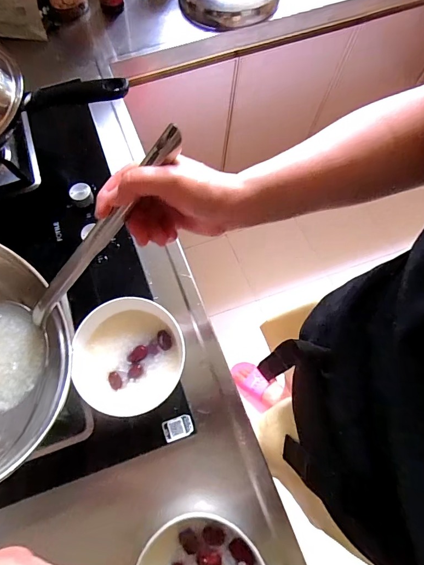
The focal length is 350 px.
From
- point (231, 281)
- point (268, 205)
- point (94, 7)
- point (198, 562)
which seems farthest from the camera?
point (231, 281)

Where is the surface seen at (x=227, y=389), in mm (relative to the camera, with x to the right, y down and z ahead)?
(18, 153, 542)

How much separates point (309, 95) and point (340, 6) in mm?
336

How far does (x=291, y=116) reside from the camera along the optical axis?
4.035ft

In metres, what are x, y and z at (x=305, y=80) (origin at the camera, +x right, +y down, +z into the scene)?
(0.290, -0.646, 1.095)

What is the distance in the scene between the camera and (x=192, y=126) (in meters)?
1.072

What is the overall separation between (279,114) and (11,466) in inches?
48.38

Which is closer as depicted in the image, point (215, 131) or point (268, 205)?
point (268, 205)

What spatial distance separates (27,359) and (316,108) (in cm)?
126.9

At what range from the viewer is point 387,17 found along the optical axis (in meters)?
0.955

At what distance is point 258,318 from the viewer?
1.391 metres

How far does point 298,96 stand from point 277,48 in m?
0.277

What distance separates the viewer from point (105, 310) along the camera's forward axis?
501mm

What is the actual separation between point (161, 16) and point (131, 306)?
752 mm

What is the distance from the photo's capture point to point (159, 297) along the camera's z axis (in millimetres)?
569

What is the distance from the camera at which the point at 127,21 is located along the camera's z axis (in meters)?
0.783

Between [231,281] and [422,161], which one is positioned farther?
[231,281]

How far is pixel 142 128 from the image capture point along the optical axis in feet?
3.222

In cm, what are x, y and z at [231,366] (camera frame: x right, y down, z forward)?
(5.9, 28.1, 127.1)

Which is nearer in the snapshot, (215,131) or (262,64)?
(262,64)

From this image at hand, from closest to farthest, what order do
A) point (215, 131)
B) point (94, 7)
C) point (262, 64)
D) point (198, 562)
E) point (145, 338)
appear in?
point (198, 562), point (145, 338), point (94, 7), point (262, 64), point (215, 131)

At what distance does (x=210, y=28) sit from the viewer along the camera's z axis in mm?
789

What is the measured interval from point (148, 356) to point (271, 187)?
1.005 feet
